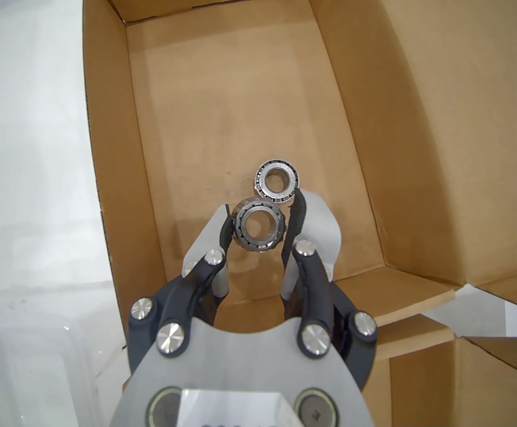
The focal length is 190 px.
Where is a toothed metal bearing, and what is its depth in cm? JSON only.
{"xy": [252, 205], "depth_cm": 12.0}
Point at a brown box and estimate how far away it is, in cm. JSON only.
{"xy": [390, 104], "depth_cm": 13.6}
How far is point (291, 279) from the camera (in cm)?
8.6
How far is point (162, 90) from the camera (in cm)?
17.9
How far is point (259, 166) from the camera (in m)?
0.17
